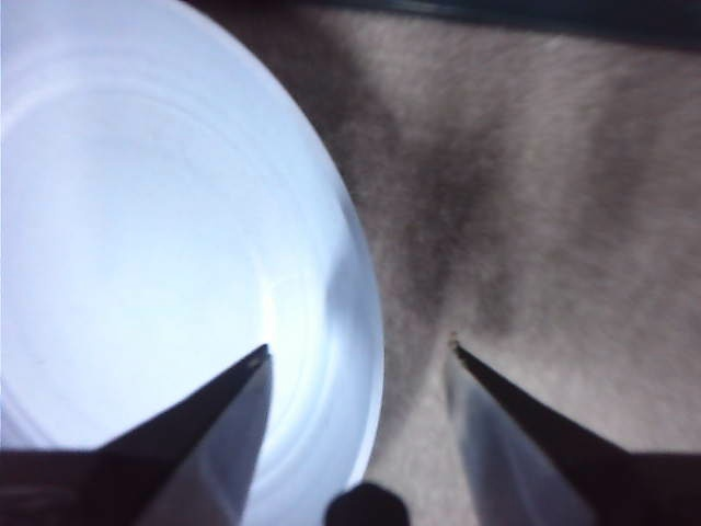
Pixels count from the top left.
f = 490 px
the plate at 131,218 above/below tool axis (wrist cam): up 1.0 in
left or right from the fingertips to the plate at 131,218: left
the plate at 131,218 offset from the jaw tips along pointing direction: 2.3 in
